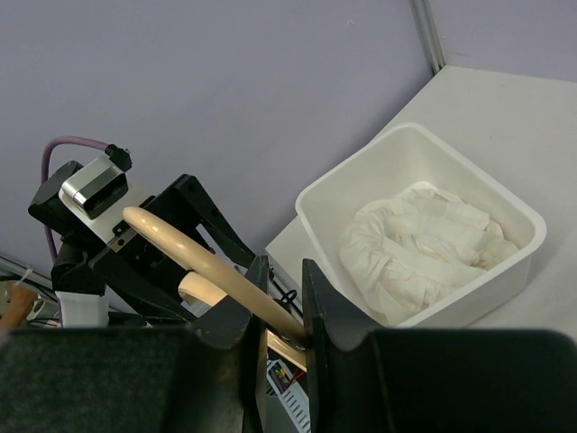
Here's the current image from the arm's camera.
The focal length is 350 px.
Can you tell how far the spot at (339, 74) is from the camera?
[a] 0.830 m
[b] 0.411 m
[a]
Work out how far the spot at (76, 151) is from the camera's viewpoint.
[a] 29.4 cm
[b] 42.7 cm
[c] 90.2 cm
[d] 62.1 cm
[d]
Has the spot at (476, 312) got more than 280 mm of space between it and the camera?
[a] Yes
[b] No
[a]
